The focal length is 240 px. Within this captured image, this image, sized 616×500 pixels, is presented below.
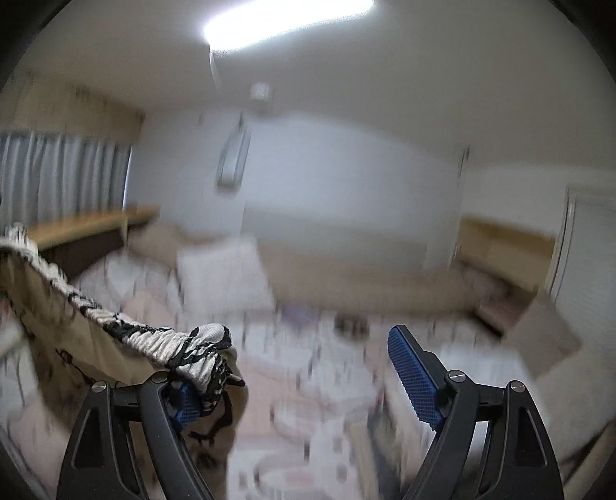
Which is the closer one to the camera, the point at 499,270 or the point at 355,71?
the point at 355,71

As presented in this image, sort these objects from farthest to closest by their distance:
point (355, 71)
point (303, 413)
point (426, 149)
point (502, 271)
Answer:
point (426, 149)
point (502, 271)
point (355, 71)
point (303, 413)

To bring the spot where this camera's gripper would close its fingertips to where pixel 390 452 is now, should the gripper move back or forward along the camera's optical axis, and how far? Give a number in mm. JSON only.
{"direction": "forward", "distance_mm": 198}

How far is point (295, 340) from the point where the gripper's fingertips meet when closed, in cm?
76.9

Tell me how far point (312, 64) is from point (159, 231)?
101.3cm

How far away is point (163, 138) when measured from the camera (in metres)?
1.108

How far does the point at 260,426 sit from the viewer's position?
18.09 inches

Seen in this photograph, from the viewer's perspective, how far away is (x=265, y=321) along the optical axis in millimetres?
948

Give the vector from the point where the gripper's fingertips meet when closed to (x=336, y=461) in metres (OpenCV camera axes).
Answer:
(0.057, 0.399, 0.258)

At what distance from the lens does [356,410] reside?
55.5cm

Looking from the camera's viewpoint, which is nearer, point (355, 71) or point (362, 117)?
point (355, 71)

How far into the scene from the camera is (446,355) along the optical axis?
83.1 cm

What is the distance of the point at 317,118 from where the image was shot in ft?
3.819

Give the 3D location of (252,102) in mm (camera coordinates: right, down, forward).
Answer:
(-304, -851, 1007)

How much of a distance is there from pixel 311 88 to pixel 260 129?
1.463 feet

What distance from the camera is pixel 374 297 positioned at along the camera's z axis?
1.134 meters

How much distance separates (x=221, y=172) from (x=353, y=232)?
0.813 m

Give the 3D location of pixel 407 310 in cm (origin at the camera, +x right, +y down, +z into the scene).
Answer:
(50.4, 24.3, 114.8)

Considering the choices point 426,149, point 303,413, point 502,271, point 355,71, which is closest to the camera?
point 303,413

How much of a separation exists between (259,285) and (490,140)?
1301mm

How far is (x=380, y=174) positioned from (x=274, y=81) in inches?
31.36

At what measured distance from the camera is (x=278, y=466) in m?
0.357

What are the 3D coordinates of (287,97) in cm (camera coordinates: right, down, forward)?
(-10.8, -80.4, 93.2)

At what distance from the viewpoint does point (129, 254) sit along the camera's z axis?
0.940 meters

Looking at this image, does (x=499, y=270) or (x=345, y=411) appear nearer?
(x=345, y=411)

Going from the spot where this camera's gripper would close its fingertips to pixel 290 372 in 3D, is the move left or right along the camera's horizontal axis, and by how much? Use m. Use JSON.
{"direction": "left", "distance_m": 0.064}

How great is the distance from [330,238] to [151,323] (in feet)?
3.360
